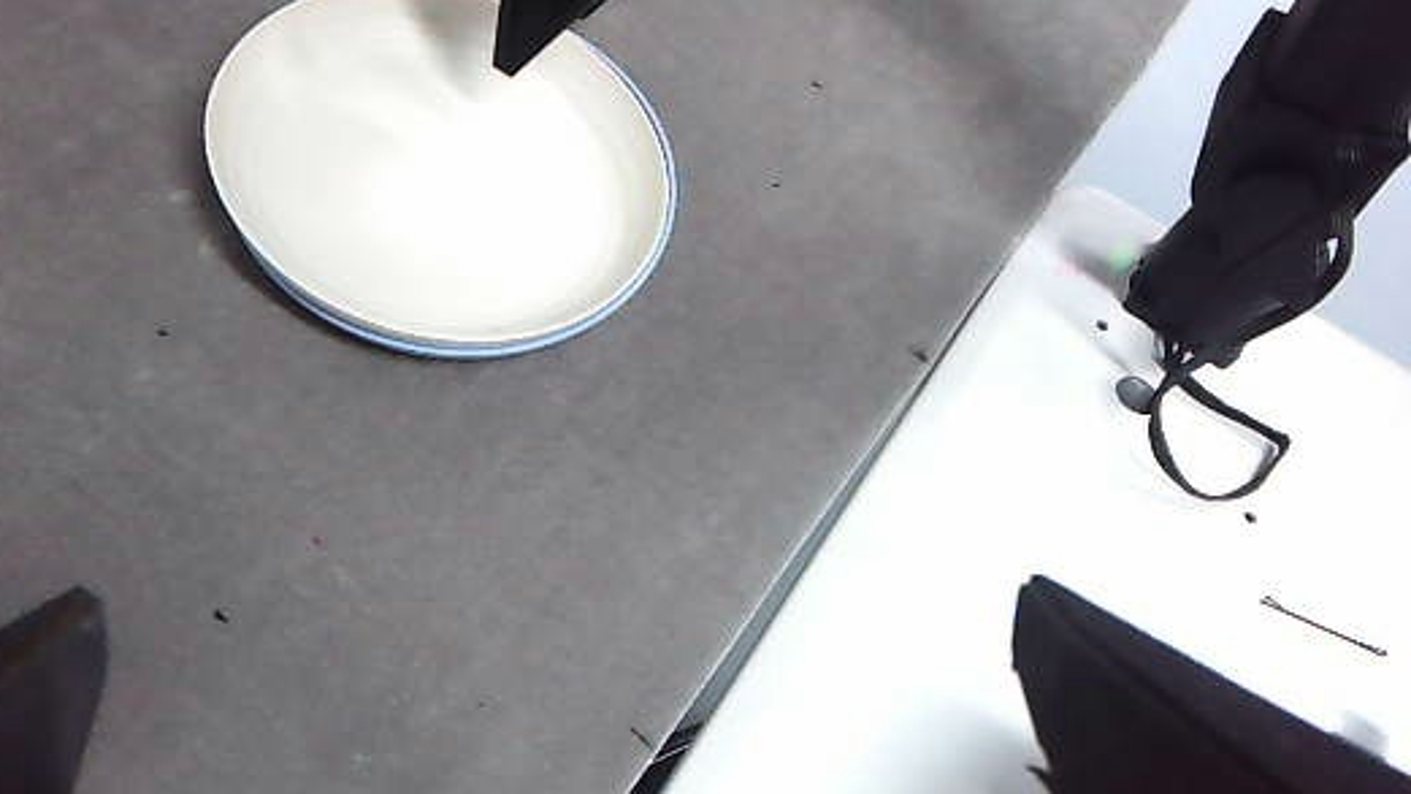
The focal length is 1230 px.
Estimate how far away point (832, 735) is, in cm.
46.1
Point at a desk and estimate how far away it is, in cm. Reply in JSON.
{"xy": [6, 77], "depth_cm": 55.4}
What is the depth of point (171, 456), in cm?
47.3
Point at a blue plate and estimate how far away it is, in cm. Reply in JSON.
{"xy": [645, 245], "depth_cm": 53.8}
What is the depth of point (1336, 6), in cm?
44.8
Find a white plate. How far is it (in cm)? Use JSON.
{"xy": [437, 172], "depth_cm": 55.8}
